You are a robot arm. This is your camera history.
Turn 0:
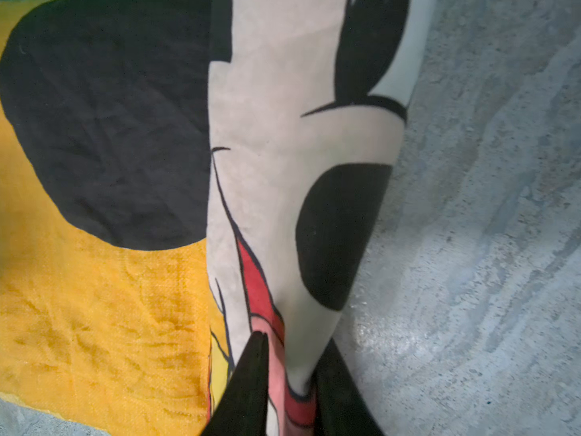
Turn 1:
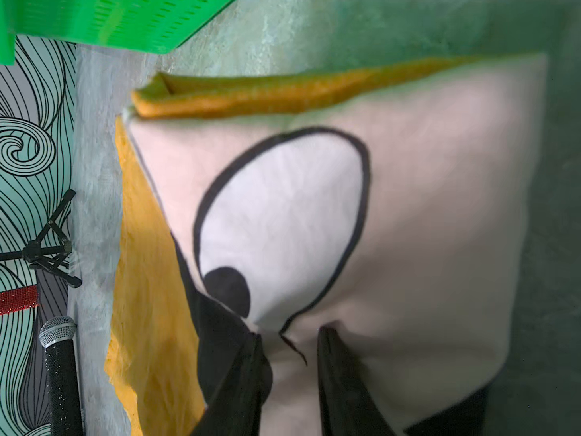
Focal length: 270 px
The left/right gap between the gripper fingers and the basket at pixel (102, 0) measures 9.0 centimeters to the left.
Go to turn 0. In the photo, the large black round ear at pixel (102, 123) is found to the left of the gripper.
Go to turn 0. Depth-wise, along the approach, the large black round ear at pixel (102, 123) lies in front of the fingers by 9.6 centimeters.
